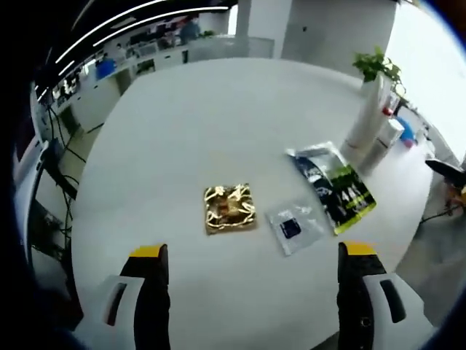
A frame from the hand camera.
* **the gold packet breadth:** 6.2 cm.
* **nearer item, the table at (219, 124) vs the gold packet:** The gold packet.
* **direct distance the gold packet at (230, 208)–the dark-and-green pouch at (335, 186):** 16.5 cm.
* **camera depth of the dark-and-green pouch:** 21.8 cm.
